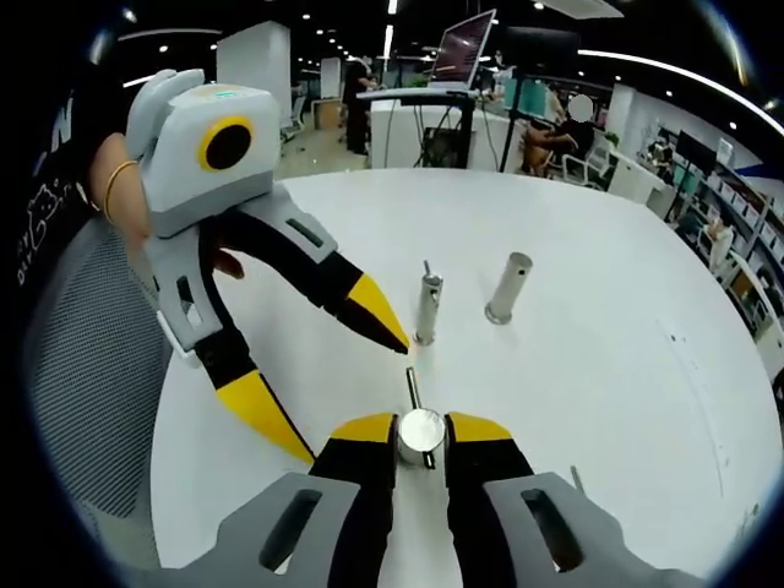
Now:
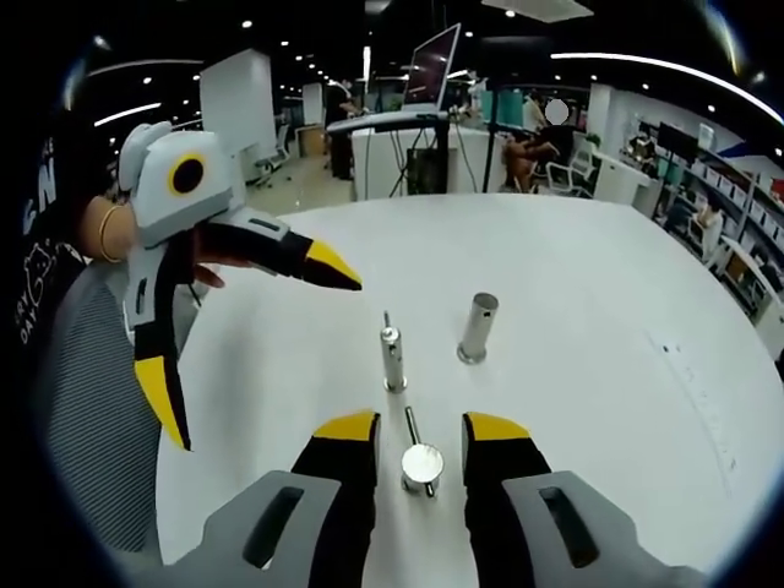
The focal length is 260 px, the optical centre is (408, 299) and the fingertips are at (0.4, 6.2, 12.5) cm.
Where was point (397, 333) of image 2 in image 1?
[439, 279]
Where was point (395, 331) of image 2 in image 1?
[437, 277]
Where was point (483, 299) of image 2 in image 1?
[518, 258]
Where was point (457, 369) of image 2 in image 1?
[484, 328]
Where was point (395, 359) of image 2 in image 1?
[433, 305]
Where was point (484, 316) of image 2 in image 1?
[519, 274]
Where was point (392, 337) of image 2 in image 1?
[435, 281]
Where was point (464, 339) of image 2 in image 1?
[494, 299]
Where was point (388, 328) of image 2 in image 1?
[430, 275]
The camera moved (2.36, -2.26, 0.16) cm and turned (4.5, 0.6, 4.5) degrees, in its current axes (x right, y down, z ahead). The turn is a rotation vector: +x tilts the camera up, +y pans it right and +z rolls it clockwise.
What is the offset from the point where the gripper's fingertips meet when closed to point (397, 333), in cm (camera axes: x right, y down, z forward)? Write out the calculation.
Match in image 1: (439, 279)
Lens distortion: small
With the camera's turn undone = (439, 279) rotated by (-4.5, -0.6, -4.5) degrees = (435, 297)
Parallax in x = 435 - 397 = 38 px
Pixels from centre = 435 - 408 = 27 px
Depth = (focal length · move right - pixels from centre · move ahead) / parallax = (260 · 2.36 - 27 · 0.16) / 38 = (613.6 - 4.32) / 38 = 609.28 / 38 = 16.0 cm
Right of the camera = (x - centre x) · depth / focal length = (397 - 408) · 16.0 / 260 = -0.7 cm
Down from the camera = (y - centre y) · depth / focal length = (333 - 299) · 16.0 / 260 = 2.1 cm
Offset = (right, down, depth) - fingertips = (-0.7, 2.1, 16.0) - (0.4, 6.2, 12.5) = (-1.1, -4.1, 3.5) cm
If I closed now, would that point be between the fingertips? no
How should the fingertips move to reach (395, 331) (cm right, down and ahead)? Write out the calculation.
Match in image 1: (437, 277)
Lens distortion: small
With the camera's turn undone = (437, 277) rotated by (-4.5, -0.6, -4.5) degrees = (433, 295)
Parallax in x = 433 - 395 = 38 px
Pixels from centre = 433 - 408 = 25 px
Depth = (focal length · move right - pixels from centre · move ahead) / parallax = (260 · 2.36 - 25 · 0.16) / 38 = (613.6 - 4) / 38 = 609.6 / 38 = 16.0 cm
Right of the camera = (x - centre x) · depth / focal length = (395 - 408) · 16.0 / 260 = -0.8 cm
Down from the camera = (y - centre y) · depth / focal length = (331 - 299) · 16.0 / 260 = 2.0 cm
Offset = (right, down, depth) - fingertips = (-0.8, 2.0, 16.0) - (0.4, 6.2, 12.5) = (-1.2, -4.2, 3.5) cm
If I closed now, would that point be between the fingertips? no
